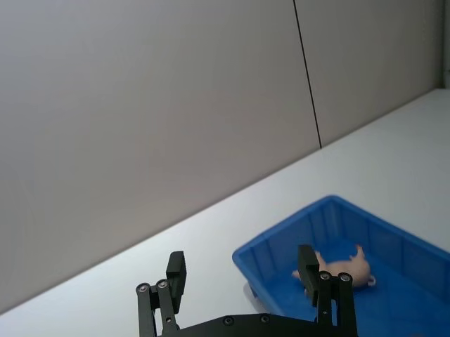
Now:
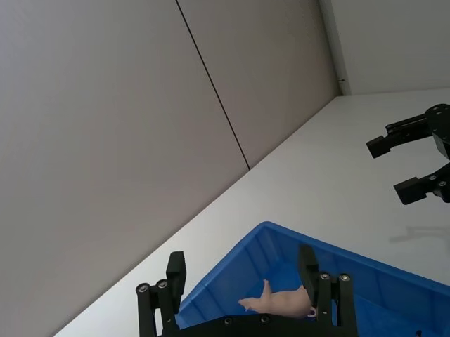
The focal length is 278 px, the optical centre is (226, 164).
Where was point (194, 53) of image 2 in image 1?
[292, 19]
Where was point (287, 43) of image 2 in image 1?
[393, 20]
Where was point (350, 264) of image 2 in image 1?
[418, 251]
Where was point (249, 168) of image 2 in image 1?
[320, 147]
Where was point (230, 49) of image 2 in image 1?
[330, 20]
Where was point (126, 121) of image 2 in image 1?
[215, 78]
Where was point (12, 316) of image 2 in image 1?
[100, 224]
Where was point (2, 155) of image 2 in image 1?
[113, 90]
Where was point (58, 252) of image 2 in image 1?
[140, 182]
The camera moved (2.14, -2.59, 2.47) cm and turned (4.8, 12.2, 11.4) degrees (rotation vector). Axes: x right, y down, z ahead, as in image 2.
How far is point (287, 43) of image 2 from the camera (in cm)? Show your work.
Match in image 1: (393, 20)
Lens distortion: small
Corrected for the turn = (393, 20) rotated by (-4.8, -12.2, -11.4) degrees = (292, 38)
Shift in x = 292 − 287 = 5 px, too small to triangulate
Estimated depth ≈ 71.8 cm
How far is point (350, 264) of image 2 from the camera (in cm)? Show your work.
Match in image 1: (418, 251)
Lens distortion: small
Corrected for the turn = (418, 251) rotated by (-4.8, -12.2, -11.4) degrees = (358, 234)
Shift in y = 234 − 264 = -30 px
Pixels from centre = 234 − 164 = 70 px
Depth = (focal length × move down − pixels from centre × move ahead) ÷ shift = (278 × (-2.59) − 70 × 2.47) ÷ (-30) = (-720.02 − 172.9) ÷ (-30) = -892.92 ÷ (-30) = 29.8 cm
